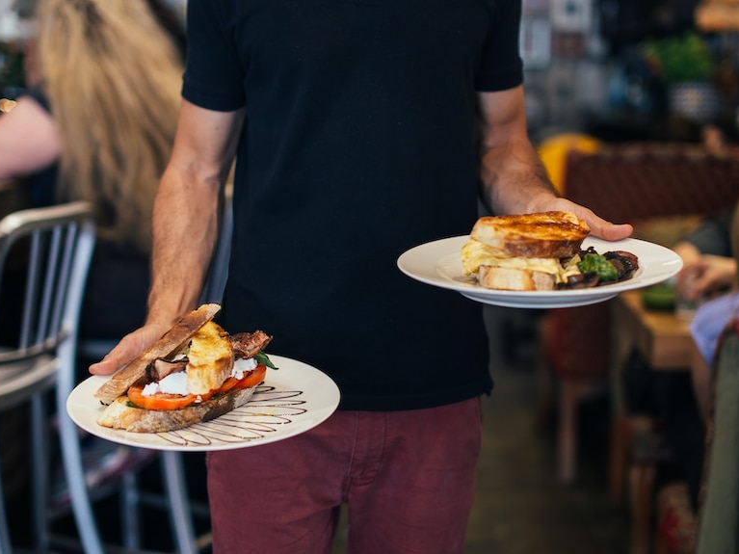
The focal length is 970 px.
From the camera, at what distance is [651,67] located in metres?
5.40

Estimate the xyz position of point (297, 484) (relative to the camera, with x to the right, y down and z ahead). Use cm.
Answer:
(-11, 31, 145)

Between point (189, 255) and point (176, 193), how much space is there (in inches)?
4.1

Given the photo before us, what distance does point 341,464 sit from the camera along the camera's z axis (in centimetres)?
147

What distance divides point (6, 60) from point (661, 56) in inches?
125

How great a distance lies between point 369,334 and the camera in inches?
57.2

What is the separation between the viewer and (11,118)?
2872mm

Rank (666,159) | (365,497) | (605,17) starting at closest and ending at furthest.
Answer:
(365,497) < (666,159) < (605,17)

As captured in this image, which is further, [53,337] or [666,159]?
[666,159]

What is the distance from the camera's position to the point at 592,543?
3.20m

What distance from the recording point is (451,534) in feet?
5.13

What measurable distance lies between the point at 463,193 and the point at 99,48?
5.90 ft

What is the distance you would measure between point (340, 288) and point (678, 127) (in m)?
3.91

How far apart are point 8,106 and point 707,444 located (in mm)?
2527

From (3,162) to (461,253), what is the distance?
2007 mm

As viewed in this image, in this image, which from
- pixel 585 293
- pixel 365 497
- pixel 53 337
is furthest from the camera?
pixel 53 337

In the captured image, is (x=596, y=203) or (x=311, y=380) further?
(x=596, y=203)

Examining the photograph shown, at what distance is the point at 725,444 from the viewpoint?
6.20ft

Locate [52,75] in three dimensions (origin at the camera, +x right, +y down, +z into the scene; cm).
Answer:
(-93, -59, 287)

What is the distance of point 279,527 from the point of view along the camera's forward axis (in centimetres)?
146

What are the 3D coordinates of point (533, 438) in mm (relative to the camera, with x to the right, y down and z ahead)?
(709, 700, 4212)

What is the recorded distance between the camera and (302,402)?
1.20 m
